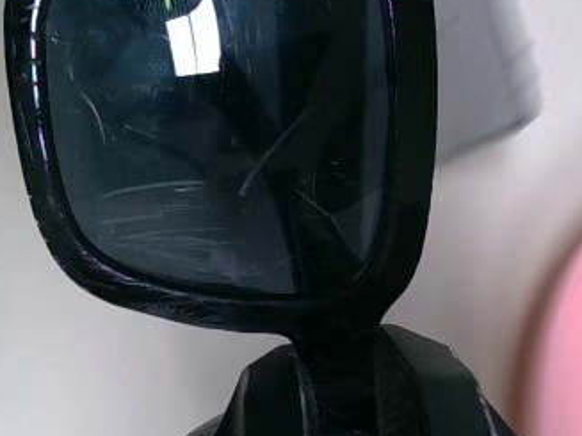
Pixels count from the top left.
Does the spot at pixel x=543, y=340 appear deeper in the image than the spot at pixel x=321, y=11? Yes or no?
=> yes
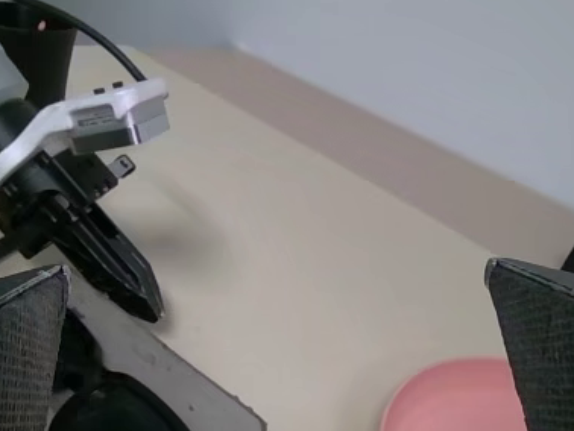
Does the spot at pixel x=555, y=387 appear deeper in the image than the spot at pixel x=56, y=173? Yes or no?
=> no
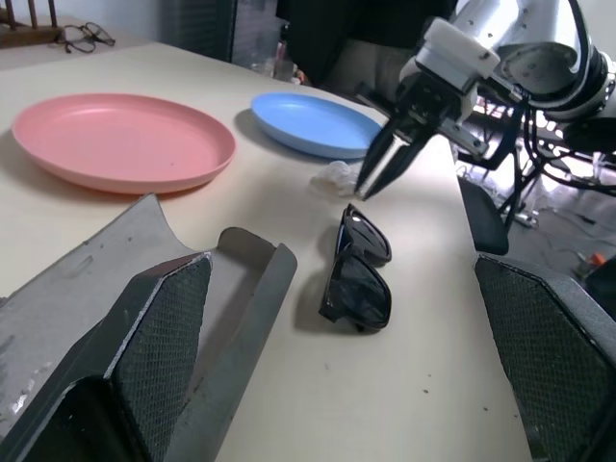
Does the spot at pixel x=446, y=38 appear deeper in the image than the spot at pixel x=221, y=429? Yes or no?
=> yes
